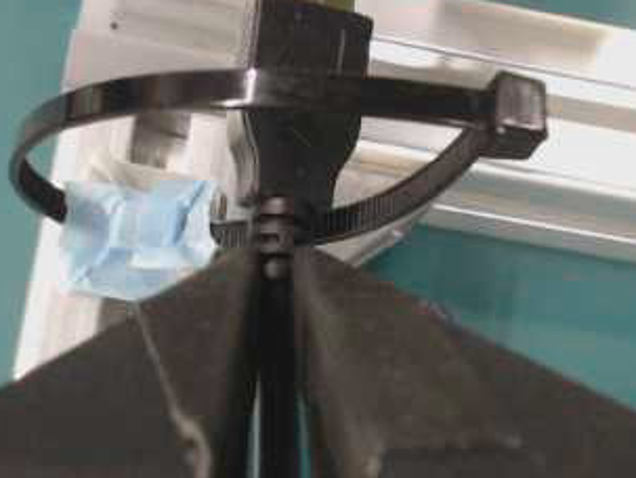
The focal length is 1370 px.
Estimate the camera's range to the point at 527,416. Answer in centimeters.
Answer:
Approximately 9.0 cm.
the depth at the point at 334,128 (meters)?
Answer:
I'd estimate 0.160 m.
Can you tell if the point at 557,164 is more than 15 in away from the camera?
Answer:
No
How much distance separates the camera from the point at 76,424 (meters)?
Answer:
Depth: 0.088 m.
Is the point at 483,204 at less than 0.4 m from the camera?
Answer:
Yes
